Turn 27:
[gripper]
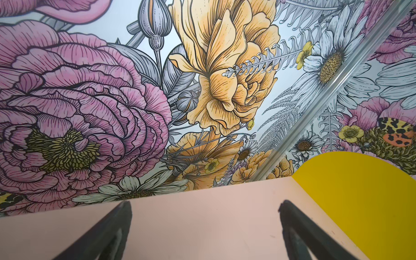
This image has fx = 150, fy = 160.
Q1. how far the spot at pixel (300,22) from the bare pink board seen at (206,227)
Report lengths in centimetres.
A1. Approx. 43.5 cm.

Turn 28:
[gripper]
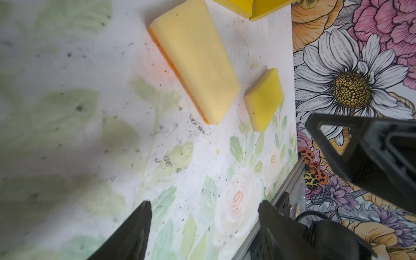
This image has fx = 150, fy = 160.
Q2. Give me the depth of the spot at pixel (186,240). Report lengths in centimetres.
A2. Approx. 18.1 cm.

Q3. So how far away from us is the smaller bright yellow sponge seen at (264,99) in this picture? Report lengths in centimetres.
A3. Approx. 27.5 cm.

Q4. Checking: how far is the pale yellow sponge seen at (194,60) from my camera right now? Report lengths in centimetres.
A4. Approx. 15.4 cm.

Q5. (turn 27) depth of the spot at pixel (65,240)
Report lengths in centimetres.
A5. Approx. 10.4 cm.

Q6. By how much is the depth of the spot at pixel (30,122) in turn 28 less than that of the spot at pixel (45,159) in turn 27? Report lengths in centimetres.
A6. 16.8 cm.

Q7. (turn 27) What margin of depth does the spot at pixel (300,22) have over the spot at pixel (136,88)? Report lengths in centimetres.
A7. Approx. 8.7 cm.

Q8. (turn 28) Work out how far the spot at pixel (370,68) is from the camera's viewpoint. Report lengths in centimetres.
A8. Approx. 41.2 cm.

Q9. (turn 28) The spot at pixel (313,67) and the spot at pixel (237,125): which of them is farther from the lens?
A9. The spot at pixel (313,67).

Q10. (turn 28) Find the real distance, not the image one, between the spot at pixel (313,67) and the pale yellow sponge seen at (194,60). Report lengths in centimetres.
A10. Approx. 50.7 cm.

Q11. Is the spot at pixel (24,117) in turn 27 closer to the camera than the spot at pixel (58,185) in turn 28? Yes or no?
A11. No.

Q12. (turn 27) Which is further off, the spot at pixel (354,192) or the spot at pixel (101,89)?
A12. The spot at pixel (354,192).

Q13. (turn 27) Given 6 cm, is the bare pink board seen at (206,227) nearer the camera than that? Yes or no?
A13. No.

